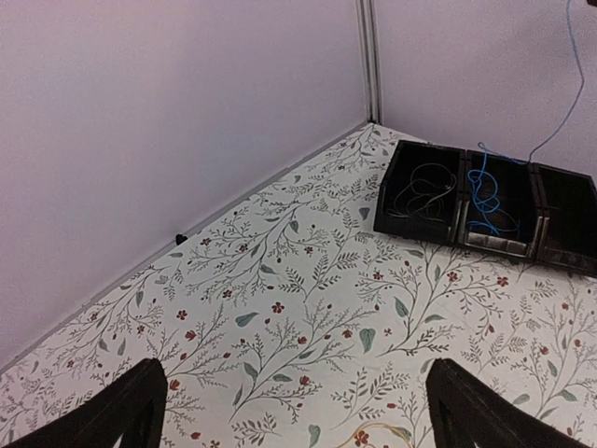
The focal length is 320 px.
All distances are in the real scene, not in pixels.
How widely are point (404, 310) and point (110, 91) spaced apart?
50.5 cm

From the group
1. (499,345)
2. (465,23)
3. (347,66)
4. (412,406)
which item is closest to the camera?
(412,406)

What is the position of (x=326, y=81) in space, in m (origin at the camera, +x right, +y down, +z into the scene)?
(0.067, -0.302, 0.651)

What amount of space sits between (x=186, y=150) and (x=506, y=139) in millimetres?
632

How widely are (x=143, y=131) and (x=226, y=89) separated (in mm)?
160

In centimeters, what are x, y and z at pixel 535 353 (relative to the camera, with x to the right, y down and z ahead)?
(29.1, 16.2, 28.6)

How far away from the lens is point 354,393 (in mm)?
310

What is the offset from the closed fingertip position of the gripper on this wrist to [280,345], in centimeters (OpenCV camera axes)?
(-1.9, 10.3, 27.6)

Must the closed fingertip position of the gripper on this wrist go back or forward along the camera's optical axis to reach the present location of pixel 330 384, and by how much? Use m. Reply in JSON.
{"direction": "forward", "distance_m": 0.230}

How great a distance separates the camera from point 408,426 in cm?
27.0

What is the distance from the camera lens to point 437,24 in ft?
1.726

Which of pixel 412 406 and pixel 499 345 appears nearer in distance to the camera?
pixel 412 406

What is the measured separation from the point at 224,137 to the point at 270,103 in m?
0.115

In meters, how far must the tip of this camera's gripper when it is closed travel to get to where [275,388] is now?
0.276

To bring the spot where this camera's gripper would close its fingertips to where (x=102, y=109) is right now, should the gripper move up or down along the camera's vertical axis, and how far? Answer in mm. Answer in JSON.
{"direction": "up", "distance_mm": 212}

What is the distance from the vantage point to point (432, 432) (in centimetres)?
25.8

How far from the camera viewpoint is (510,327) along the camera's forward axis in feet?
1.053

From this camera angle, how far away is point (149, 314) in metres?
0.434

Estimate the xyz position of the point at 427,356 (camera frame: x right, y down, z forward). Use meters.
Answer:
(0.153, 0.158, 0.324)

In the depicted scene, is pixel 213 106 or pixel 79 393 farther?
pixel 213 106

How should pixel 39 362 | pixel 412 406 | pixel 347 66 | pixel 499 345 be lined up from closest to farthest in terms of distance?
pixel 412 406 < pixel 499 345 < pixel 39 362 < pixel 347 66

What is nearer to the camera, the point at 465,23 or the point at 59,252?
the point at 59,252

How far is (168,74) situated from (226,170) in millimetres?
213

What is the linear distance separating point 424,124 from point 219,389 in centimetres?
69.7

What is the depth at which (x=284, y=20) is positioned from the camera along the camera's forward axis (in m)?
0.515

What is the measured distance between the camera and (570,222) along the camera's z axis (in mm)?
399

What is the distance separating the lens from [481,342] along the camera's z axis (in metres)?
0.318
